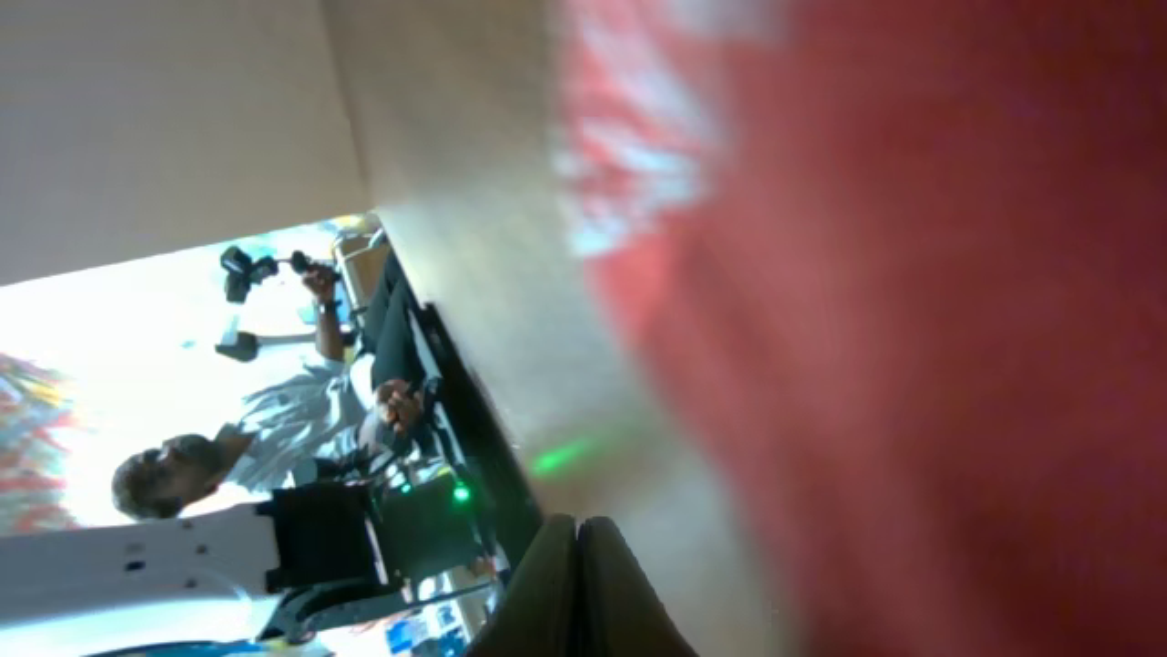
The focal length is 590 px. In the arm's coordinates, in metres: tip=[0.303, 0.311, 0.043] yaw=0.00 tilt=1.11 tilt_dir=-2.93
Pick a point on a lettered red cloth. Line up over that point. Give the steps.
Lettered red cloth: at (865, 170)
Spot straight below the gripper: (832, 432)
Error right in the picture ~ -0.008 m (as if seen from straight overhead; perspective puts the point's pixel right of the landing spot)
Error up in the picture ~ 0.050 m
Picture right, in the arm's axes = (cos(yaw), sin(yaw)) = (cos(0.00), sin(0.00)) = (1.000, 0.000)
Picture up, in the arm's axes = (-sin(yaw), cos(yaw)) = (0.000, 1.000)
Move = error right * picture right + error up * picture up = -0.008 * (1.000, 0.000) + 0.050 * (0.000, 1.000) = (-0.008, 0.050) m
New position = tip + move = (0.303, 0.311) + (-0.008, 0.050) = (0.295, 0.361) m
Distance to move = sqrt((-0.008)**2 + 0.050**2) = 0.051 m
Already lined up (within 0.02 m)? 0.051 >= 0.02, so no
